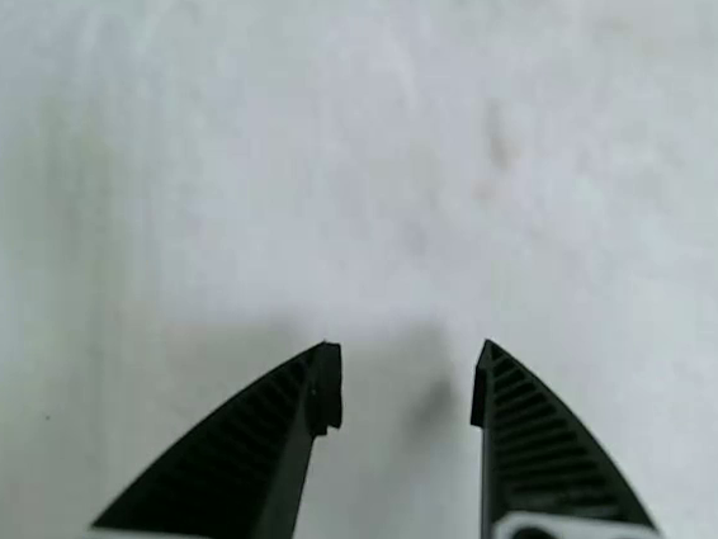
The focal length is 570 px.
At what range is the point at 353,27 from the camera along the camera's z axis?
0.485 feet

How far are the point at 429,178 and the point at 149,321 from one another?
0.079 metres

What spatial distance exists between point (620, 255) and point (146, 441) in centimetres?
12.2

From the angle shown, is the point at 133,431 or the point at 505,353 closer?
the point at 505,353

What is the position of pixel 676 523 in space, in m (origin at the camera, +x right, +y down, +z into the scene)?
(0.067, 0.054, 0.120)

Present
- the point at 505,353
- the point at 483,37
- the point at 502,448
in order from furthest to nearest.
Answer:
the point at 483,37, the point at 505,353, the point at 502,448

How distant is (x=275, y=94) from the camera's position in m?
0.149

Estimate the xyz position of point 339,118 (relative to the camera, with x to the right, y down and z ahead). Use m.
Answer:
(-0.005, -0.038, 0.145)

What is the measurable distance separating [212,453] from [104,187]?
0.090 m

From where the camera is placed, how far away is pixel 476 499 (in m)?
0.128

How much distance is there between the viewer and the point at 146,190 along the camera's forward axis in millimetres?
152

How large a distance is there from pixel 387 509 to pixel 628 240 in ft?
0.270

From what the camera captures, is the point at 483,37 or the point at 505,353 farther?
the point at 483,37

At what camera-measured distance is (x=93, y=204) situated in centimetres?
15.4

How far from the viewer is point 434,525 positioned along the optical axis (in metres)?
0.128

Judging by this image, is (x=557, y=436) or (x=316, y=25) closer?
(x=557, y=436)

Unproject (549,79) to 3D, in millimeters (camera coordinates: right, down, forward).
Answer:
(46, -45, 137)

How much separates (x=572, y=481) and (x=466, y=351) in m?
0.049

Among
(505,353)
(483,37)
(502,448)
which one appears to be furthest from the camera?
(483,37)

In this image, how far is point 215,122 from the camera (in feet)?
0.496

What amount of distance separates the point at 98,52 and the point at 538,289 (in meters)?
0.133

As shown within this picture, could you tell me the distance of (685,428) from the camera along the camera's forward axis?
0.122m

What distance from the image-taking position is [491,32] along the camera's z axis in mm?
141
